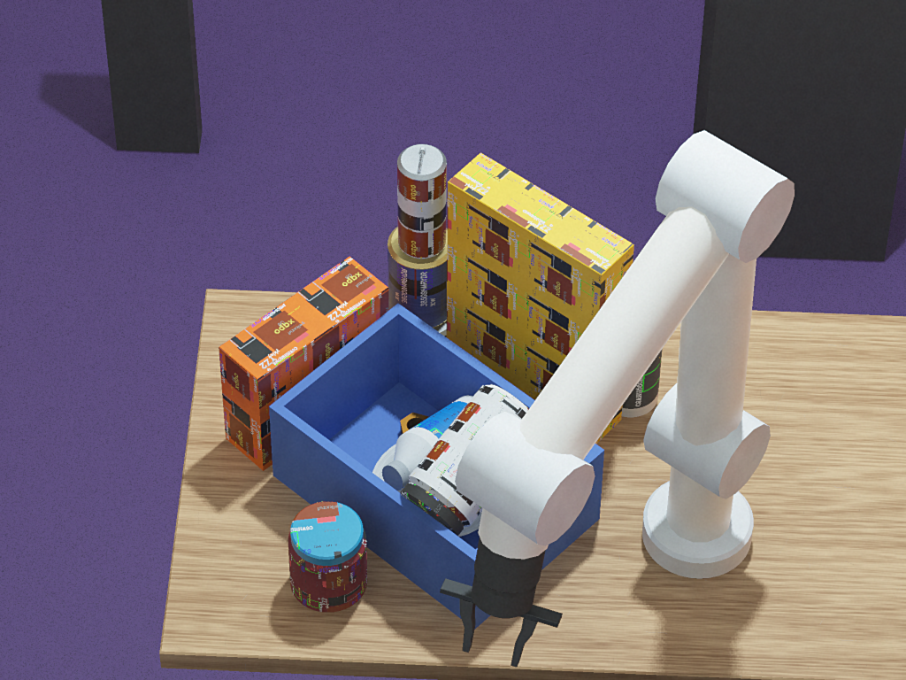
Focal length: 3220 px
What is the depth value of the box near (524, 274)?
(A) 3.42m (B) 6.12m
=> (A)
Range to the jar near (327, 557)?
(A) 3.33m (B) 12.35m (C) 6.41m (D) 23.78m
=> (A)
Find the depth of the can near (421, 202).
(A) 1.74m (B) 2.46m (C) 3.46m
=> (C)
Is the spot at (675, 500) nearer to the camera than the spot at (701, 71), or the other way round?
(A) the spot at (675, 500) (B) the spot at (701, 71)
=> (A)
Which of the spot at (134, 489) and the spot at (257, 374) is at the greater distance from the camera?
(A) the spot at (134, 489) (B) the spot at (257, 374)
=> (A)
